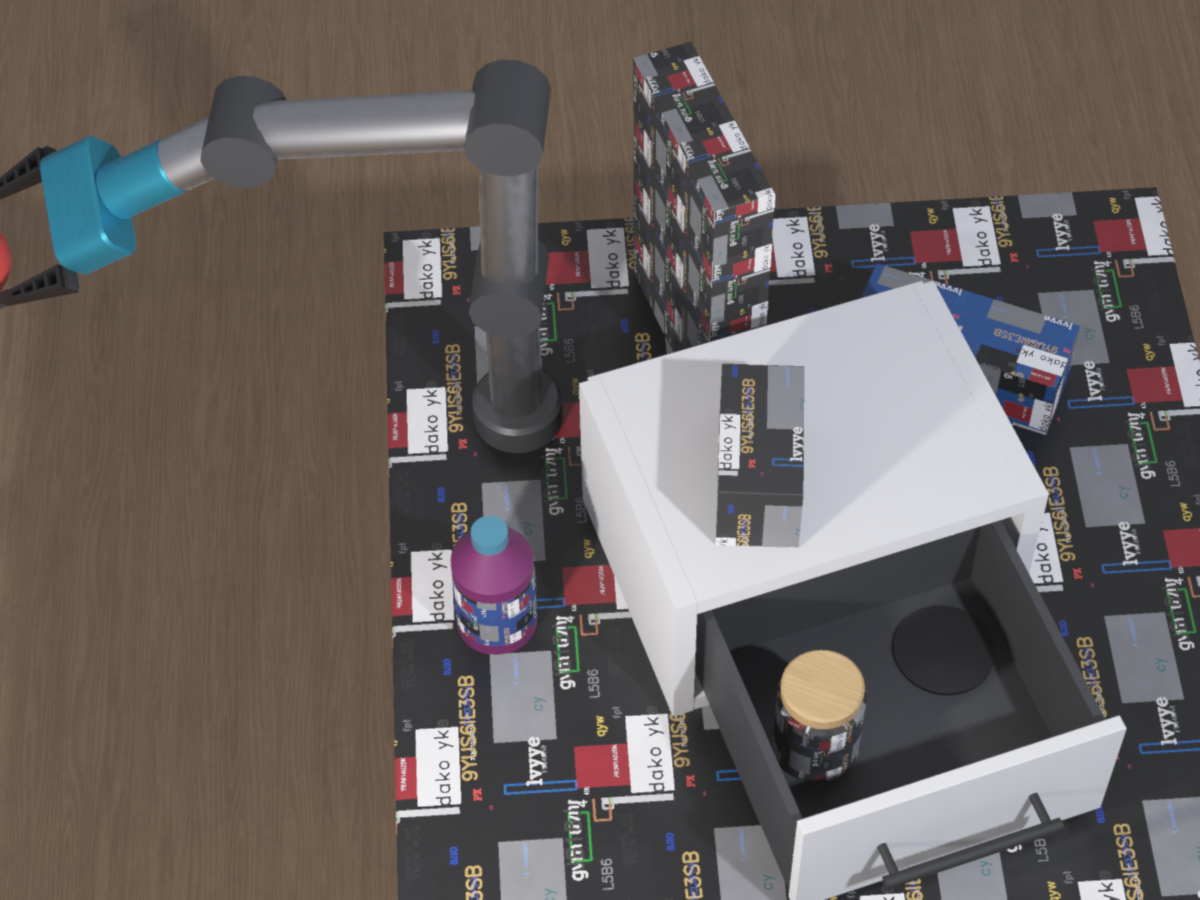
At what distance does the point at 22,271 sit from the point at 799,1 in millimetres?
1195

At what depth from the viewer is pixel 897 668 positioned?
2.133 m

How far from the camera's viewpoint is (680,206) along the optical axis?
2162mm

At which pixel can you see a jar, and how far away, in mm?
[819, 715], 1993 mm

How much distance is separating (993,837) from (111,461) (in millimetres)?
1618

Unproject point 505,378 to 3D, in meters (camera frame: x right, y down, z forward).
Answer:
(-0.082, -0.062, 2.219)

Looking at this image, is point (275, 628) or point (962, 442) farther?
point (275, 628)

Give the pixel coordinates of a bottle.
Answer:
(494, 587)

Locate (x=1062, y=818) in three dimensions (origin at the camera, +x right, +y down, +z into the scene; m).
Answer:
(0.373, 0.297, 2.051)

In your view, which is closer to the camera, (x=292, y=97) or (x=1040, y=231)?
(x=1040, y=231)

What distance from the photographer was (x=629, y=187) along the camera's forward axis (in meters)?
3.562

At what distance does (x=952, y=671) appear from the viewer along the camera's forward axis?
2.127 meters

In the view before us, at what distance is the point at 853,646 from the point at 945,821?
0.715 ft

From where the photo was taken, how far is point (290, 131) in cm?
201.9

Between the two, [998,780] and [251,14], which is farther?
[251,14]

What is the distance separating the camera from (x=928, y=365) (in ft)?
6.957

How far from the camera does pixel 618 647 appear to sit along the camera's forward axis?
217.2cm

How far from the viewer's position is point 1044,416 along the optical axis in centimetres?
227.0

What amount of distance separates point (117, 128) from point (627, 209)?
2.443 feet
